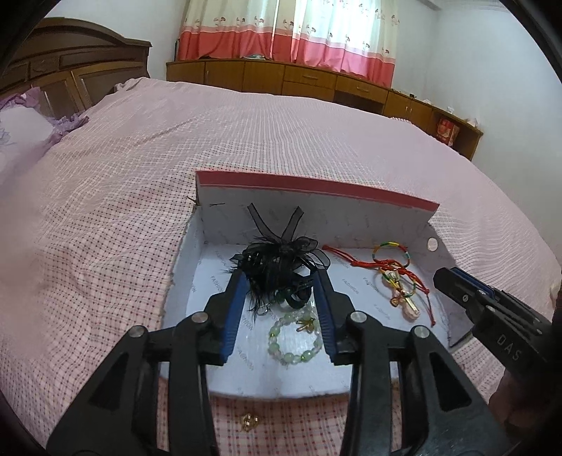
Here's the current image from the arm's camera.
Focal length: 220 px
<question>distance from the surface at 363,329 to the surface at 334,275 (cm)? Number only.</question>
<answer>15.3</answer>
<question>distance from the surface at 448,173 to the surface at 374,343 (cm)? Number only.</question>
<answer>72.3</answer>
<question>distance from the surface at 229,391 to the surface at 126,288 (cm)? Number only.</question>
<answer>12.8</answer>
